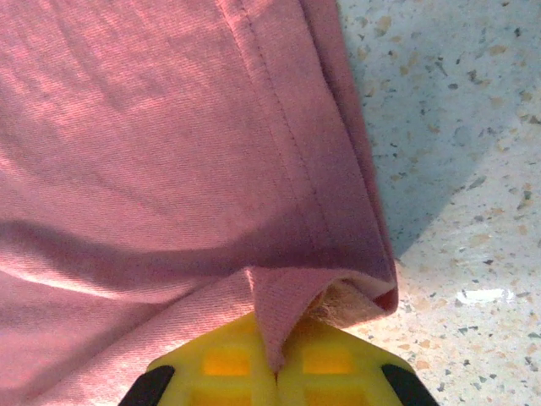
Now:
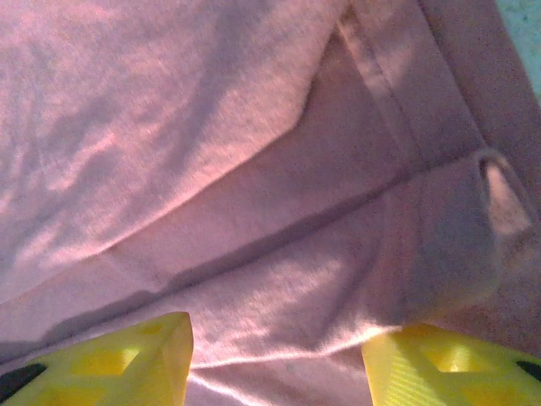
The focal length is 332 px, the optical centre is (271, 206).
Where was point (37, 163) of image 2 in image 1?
out of view
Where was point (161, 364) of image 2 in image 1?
on the gripper
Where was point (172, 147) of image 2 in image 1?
out of view
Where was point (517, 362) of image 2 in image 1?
on the gripper
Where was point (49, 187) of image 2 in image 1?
out of view
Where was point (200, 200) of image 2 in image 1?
out of view
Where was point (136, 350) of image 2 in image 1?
on the gripper
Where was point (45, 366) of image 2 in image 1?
on the gripper
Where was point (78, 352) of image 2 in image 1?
on the gripper
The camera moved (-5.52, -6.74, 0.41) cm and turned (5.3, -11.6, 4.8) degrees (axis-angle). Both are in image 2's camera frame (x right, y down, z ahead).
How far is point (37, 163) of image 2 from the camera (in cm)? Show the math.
Same point in image 1: out of view, so can't triangulate
Depth by eye: about 16.7 cm
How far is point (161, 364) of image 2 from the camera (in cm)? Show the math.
Same point in image 1: it moves with the camera, so can't triangulate
Depth by eye: about 7.1 cm
